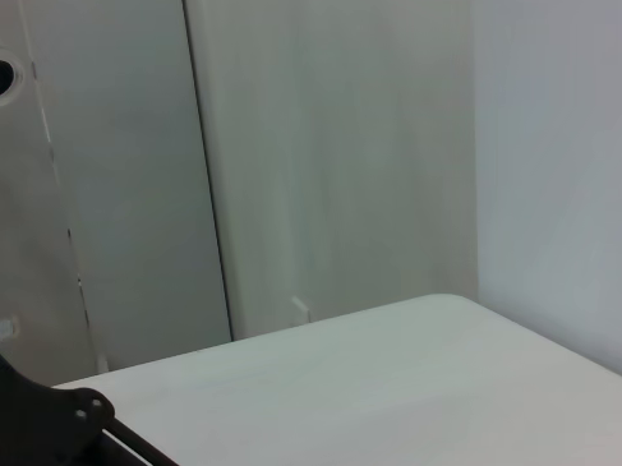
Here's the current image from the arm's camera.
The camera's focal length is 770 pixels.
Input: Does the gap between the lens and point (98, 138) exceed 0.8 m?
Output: Yes.
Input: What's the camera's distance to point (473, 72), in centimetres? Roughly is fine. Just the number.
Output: 68
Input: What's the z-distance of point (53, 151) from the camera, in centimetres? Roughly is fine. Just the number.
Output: 207
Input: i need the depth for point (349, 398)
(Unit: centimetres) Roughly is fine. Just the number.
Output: 57
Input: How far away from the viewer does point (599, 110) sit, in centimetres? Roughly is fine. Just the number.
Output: 55
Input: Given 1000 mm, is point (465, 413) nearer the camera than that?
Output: Yes.
